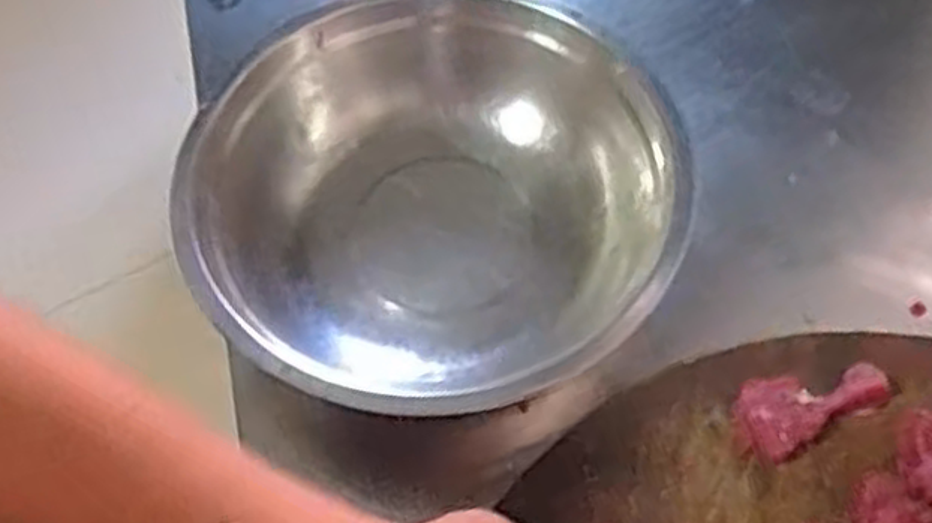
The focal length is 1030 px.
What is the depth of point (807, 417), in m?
0.46
